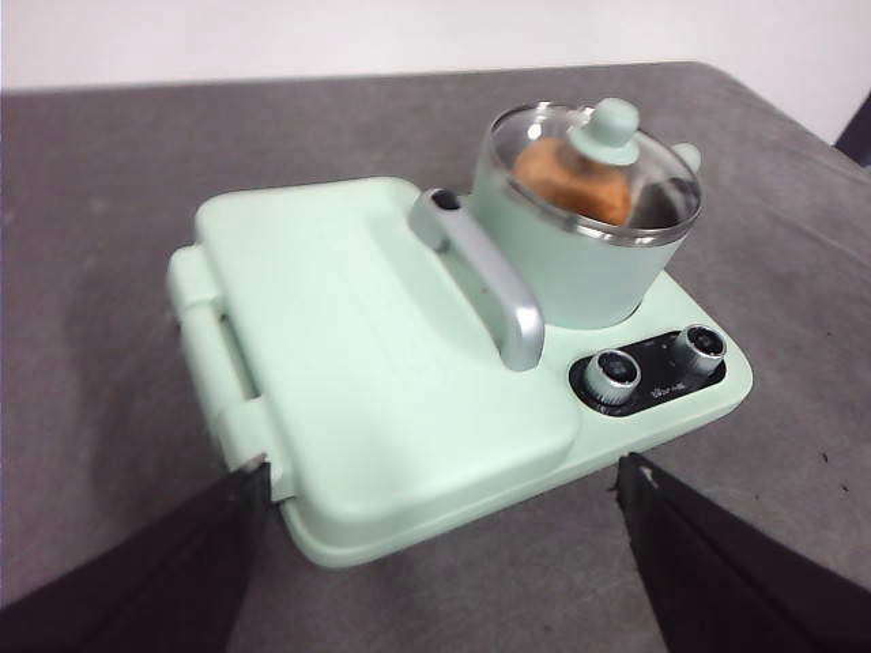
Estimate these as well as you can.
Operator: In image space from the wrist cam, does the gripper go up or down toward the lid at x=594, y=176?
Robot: up
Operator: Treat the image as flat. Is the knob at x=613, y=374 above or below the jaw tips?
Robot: above
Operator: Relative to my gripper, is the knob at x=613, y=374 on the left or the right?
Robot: right
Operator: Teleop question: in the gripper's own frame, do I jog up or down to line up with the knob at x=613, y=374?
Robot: down
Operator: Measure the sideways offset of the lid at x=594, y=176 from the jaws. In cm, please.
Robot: right: 10.1
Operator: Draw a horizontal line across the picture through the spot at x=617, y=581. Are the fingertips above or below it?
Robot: above
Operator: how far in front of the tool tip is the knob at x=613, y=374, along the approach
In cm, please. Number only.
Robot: 25.7
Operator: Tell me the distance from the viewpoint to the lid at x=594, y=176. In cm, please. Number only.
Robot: 42.6
